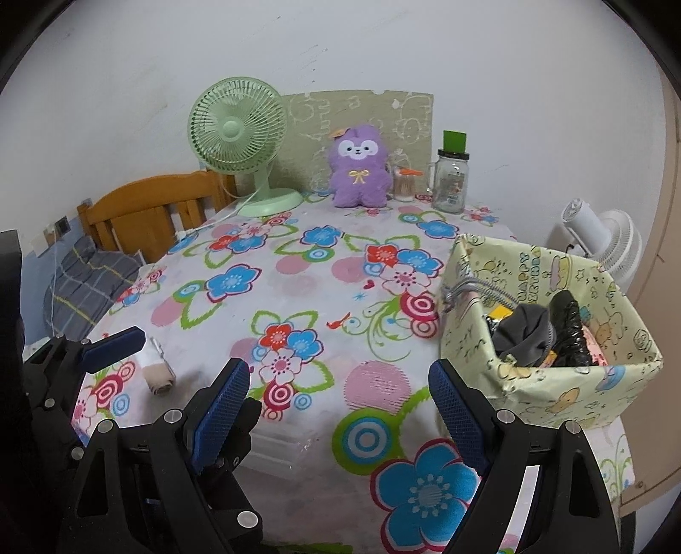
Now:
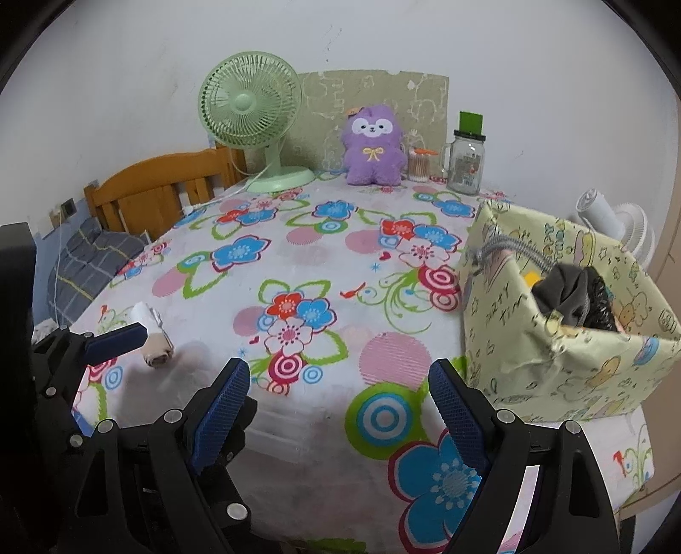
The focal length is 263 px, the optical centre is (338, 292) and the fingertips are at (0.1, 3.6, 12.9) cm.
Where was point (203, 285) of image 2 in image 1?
[199, 316]
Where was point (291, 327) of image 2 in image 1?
[282, 358]
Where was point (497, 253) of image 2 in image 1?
[465, 294]
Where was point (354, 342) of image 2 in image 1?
[340, 371]
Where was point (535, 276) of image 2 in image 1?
[504, 310]
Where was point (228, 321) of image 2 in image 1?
[225, 351]
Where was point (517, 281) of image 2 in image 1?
[479, 325]
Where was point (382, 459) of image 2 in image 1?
[365, 474]
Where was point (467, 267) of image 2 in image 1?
[440, 303]
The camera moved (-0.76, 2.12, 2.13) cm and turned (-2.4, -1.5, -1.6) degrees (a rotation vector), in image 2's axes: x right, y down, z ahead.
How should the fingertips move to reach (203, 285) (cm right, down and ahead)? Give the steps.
In image 1: (199, 316)
Lens distortion: too large to triangulate
Estimated depth ≈ 28.5 cm
Right of the camera ≈ -16.2 cm
Down from the camera ≈ -0.8 cm
Offset = (right, down, depth) - fingertips = (-16.2, -0.8, 28.5) - (0.1, 3.6, 12.9) = (-16.3, -4.4, 15.6) cm
Between the fingers? no
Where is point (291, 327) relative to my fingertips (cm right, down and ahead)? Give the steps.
In image 1: (282, 358)
Lens distortion: too large to triangulate
Estimated depth ≈ 22.8 cm
Right of the camera = (x - centre x) * depth / focal length = (291 - 338) * 22.8 / 263 = -4.1 cm
Down from the camera = (y - centre y) * depth / focal length = (327 - 292) * 22.8 / 263 = 3.0 cm
Offset = (right, down, depth) - fingertips = (-4.1, 3.0, 22.8) - (0.1, 3.6, 12.9) = (-4.2, -0.6, 9.9) cm
Between the fingers? no
